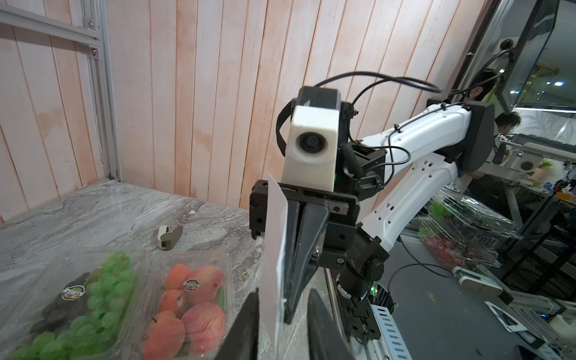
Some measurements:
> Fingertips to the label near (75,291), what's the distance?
about 0.350 m
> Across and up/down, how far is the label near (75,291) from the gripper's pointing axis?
0.286 m to the left; 0.161 m down
